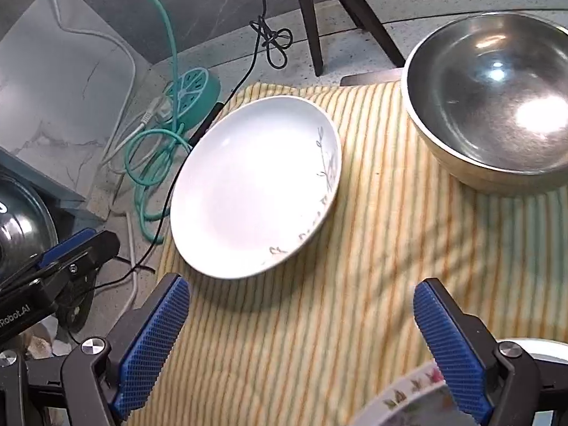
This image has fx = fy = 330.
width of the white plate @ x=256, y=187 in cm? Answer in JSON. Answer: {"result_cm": 17.4}
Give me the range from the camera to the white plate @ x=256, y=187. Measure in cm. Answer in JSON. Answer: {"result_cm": 31.3}
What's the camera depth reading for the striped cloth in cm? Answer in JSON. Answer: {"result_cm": 23.1}
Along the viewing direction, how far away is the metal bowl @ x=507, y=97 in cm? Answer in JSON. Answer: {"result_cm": 20.0}
